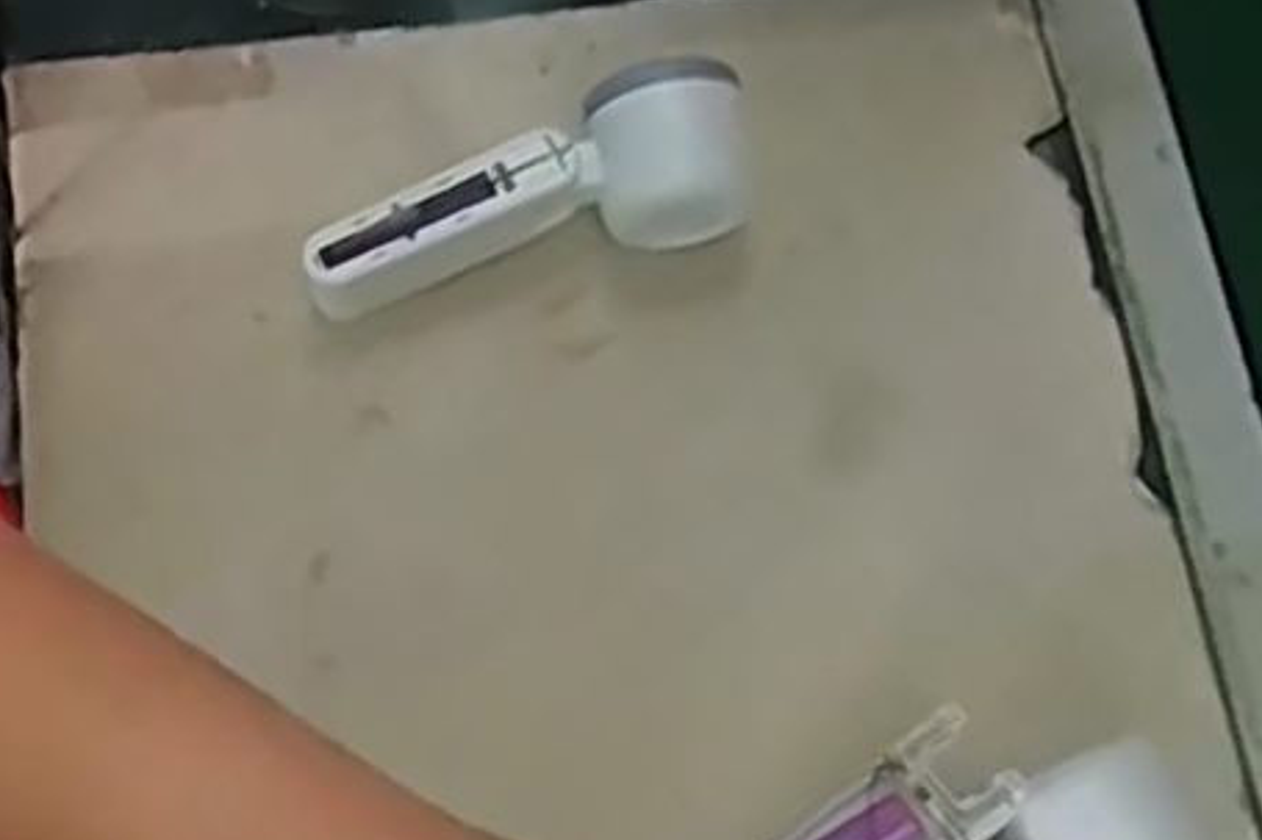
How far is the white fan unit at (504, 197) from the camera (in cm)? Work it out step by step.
Opposite edges: (304, 248), (747, 152)
Real size ≈ 16.3 cm
Size in the image = sqrt((747 - 304)^2 + (248 - 152)^2) = 453 px
Focal length ≈ 1650 px
Distance = focal length * real size / size in the image = 1650 * 16.3 / 453 = 59.4 cm
